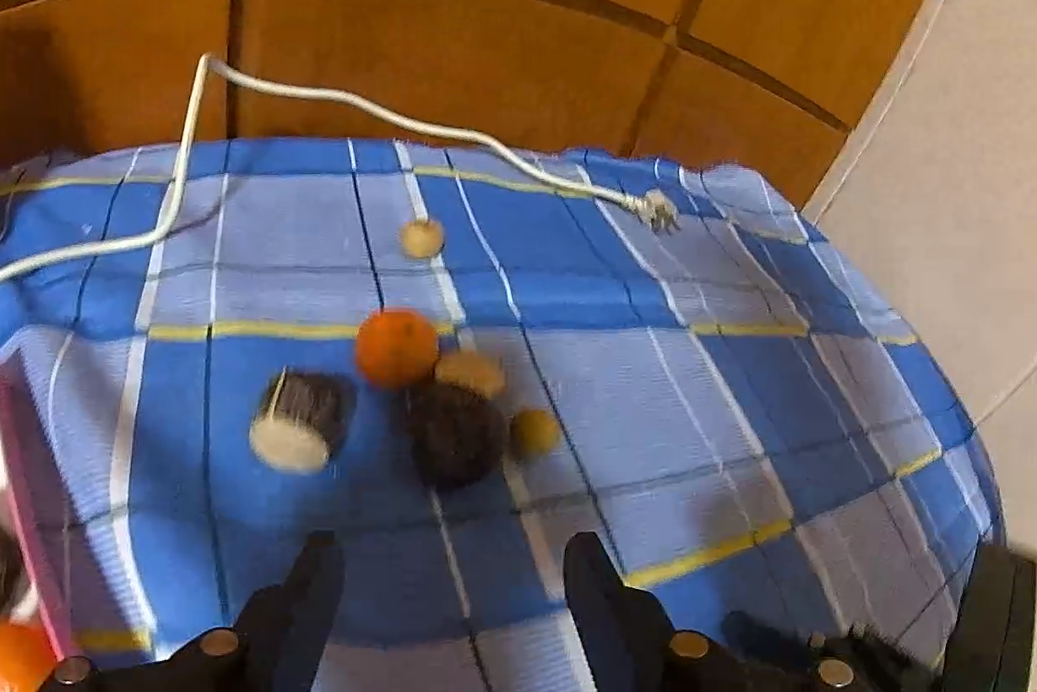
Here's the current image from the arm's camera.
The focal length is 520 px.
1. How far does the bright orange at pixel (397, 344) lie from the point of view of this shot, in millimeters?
224 mm.
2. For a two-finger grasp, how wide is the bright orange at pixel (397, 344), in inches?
1.5 in.
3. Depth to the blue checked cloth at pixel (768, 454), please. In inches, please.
11.1 in.
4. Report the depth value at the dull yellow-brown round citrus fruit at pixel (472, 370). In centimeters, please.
23.5 cm.
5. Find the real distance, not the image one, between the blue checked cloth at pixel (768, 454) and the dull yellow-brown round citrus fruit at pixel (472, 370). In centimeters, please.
20.1 cm.
